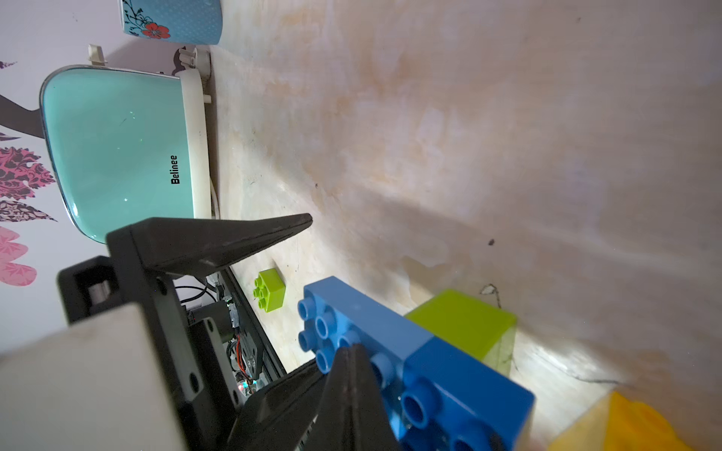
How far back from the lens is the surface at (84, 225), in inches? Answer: Looks like 14.7 in.
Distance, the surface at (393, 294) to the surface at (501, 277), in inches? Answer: Straight line: 2.6 in.
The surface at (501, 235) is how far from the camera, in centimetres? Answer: 10.9 cm.
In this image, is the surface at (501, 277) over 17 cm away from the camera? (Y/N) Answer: N.
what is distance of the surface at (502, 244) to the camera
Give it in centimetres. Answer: Estimated at 10.9 cm.
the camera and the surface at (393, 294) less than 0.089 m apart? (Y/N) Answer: N.
